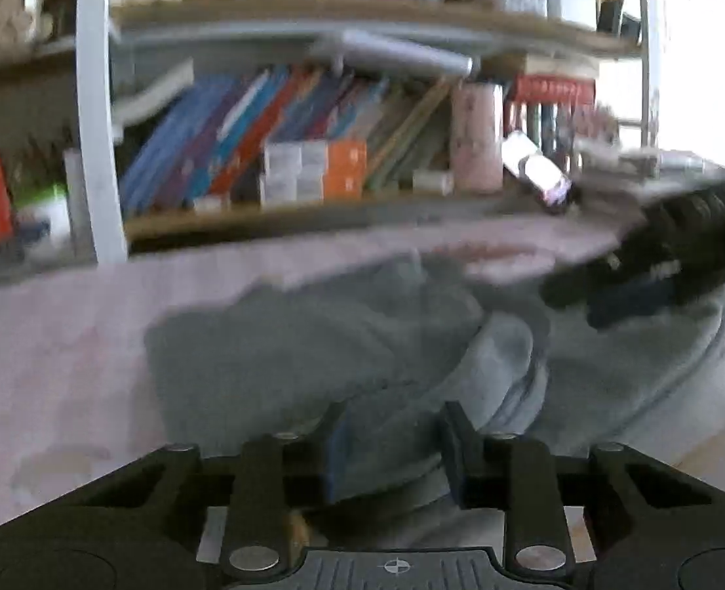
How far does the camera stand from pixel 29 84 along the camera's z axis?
670 mm

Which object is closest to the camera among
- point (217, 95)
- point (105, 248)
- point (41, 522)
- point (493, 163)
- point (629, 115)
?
point (41, 522)

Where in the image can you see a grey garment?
[299, 342]

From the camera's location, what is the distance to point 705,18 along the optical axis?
3.670 ft

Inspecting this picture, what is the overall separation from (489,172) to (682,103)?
100.2 centimetres

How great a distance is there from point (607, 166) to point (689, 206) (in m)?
0.597

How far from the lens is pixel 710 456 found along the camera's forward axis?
197 millimetres

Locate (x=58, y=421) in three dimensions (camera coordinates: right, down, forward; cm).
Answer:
(-18.9, 7.7, 25.3)

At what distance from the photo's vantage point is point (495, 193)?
29.10 inches

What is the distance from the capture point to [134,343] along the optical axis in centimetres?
35.6

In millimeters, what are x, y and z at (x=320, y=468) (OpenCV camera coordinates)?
(-8, 33, 88)

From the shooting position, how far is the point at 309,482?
0.282ft

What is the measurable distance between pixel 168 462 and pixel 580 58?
98.6cm

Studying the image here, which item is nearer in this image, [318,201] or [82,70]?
[82,70]

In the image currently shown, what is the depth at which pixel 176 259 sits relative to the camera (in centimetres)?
56.0

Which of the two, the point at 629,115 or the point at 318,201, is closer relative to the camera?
the point at 318,201

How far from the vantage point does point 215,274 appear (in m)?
0.505

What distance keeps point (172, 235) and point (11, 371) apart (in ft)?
1.178
